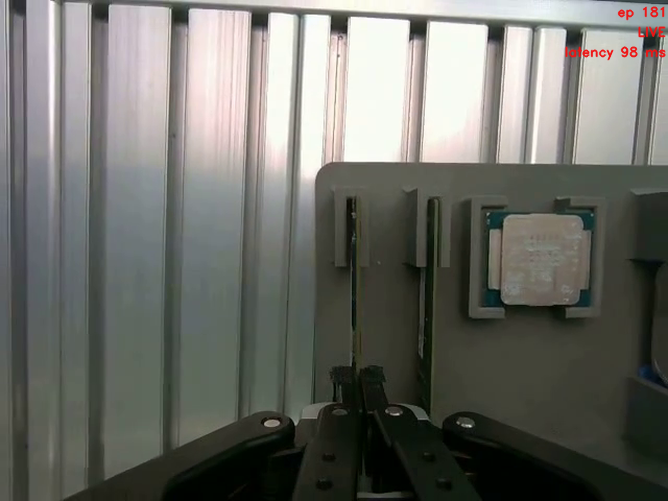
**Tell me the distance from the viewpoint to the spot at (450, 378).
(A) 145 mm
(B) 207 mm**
B

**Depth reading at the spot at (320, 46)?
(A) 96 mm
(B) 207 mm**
B

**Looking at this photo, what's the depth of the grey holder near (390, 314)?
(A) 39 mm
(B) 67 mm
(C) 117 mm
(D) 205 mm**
D

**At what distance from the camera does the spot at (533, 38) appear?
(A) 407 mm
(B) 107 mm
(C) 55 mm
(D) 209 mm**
D

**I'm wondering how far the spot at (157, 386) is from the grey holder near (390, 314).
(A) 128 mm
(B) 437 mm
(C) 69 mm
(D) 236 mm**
A

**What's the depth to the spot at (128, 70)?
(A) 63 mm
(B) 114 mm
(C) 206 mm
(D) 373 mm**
C

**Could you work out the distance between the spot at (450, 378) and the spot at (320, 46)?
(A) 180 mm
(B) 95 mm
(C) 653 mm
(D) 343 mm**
A

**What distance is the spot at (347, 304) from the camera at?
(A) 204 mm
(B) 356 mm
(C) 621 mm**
A

